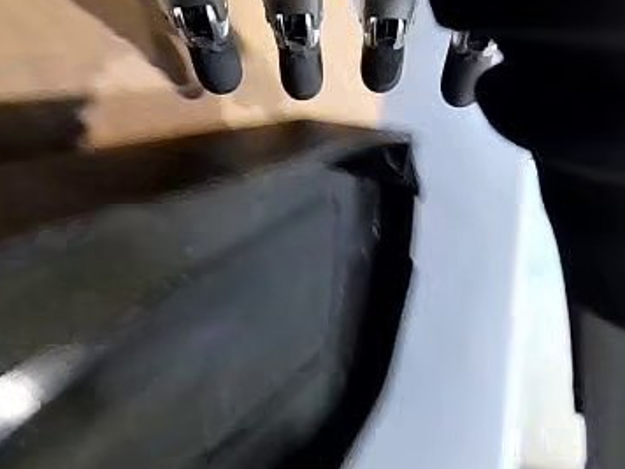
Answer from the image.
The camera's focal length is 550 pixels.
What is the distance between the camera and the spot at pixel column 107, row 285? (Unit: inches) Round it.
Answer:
7 inches
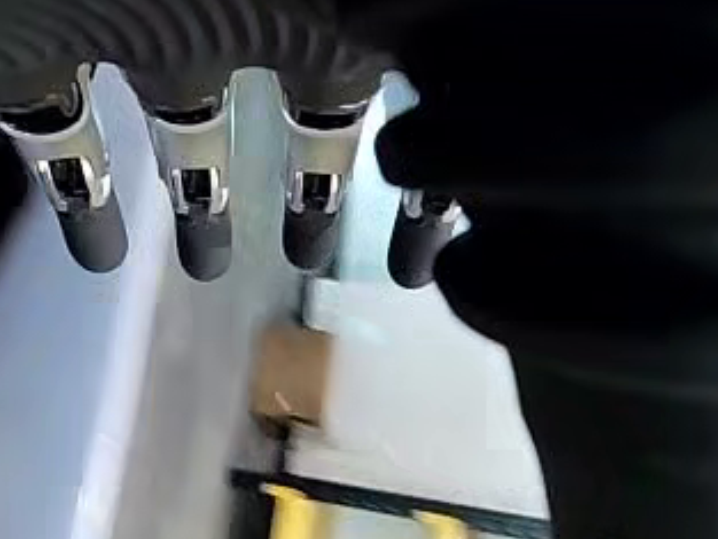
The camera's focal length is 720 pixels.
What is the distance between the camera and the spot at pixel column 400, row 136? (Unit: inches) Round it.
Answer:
3 inches
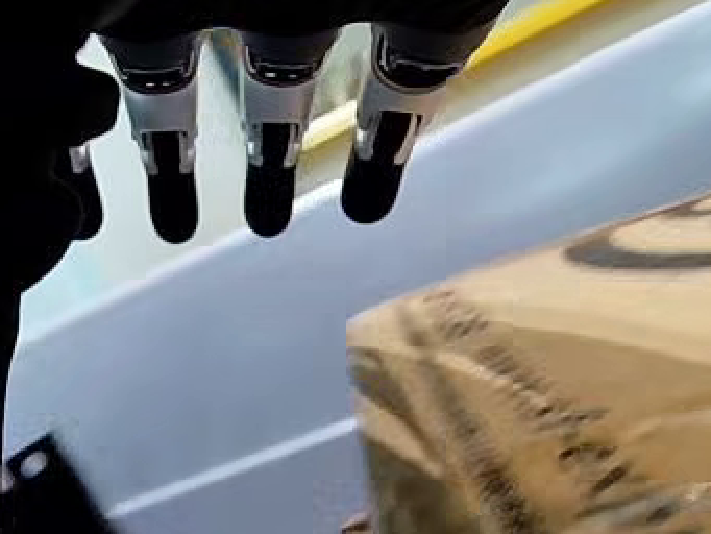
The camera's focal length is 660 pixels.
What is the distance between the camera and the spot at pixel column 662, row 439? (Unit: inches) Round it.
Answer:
4 inches
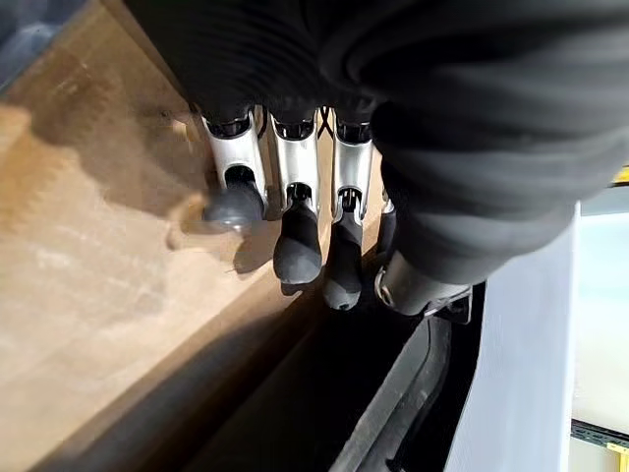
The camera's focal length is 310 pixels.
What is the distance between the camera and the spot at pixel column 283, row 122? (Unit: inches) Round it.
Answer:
5 inches
